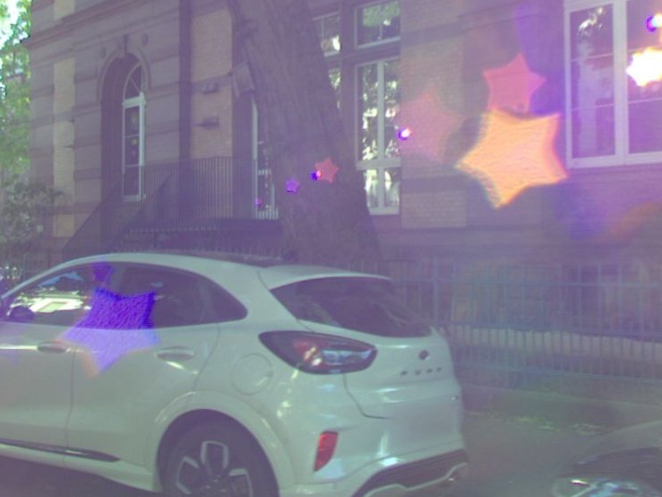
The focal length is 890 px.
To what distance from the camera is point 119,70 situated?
63.4ft

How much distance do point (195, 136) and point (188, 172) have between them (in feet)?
7.88

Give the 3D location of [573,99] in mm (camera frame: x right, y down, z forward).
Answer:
(3197, -1958, 12464)

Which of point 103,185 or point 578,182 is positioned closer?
point 578,182

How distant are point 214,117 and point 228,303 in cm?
1275

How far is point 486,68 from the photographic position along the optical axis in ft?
41.7

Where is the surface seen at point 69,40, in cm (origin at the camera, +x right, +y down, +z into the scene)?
(-632, -488, 2077)

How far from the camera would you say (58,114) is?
2109cm

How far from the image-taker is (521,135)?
12.4 meters

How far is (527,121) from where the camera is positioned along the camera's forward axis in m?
12.3

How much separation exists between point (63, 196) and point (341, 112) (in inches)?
505

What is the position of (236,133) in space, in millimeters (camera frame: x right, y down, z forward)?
(-1821, -2128, 16796)

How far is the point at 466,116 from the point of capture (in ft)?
43.6

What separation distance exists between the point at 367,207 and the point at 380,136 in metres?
5.32

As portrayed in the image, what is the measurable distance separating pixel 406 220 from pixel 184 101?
5.90 meters

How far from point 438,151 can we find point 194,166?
224 inches

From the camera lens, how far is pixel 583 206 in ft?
39.7

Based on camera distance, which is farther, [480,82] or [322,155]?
[480,82]

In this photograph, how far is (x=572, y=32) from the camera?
41.0 feet

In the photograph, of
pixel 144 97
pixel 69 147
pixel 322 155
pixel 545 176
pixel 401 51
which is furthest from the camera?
pixel 69 147

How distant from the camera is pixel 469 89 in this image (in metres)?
12.9

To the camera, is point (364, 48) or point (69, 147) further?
point (69, 147)

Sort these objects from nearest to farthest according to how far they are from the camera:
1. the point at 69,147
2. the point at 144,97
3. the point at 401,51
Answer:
1. the point at 401,51
2. the point at 144,97
3. the point at 69,147
